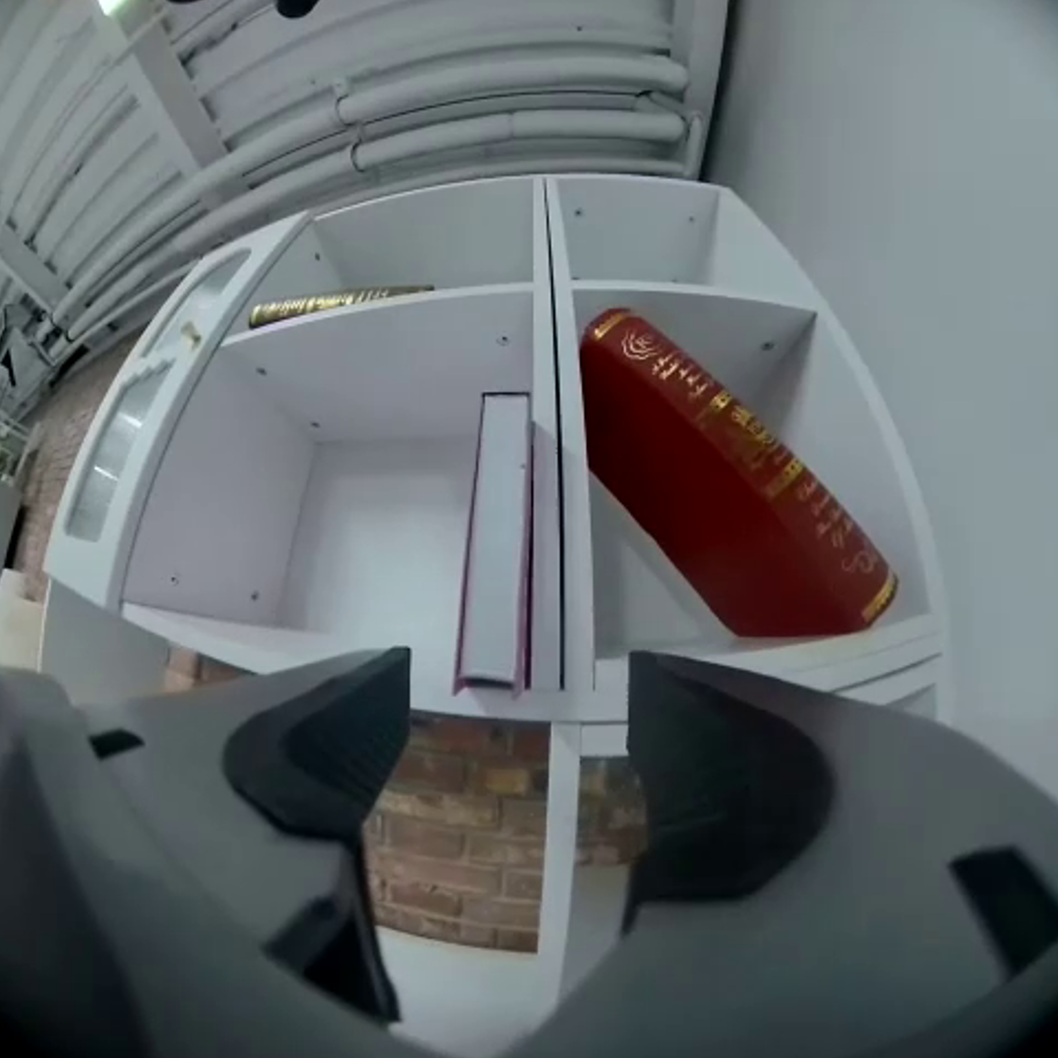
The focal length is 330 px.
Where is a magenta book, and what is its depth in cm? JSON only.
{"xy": [499, 536], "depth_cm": 16.0}
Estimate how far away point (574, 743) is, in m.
0.15
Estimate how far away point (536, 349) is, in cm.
24.2
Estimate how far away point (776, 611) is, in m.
0.20
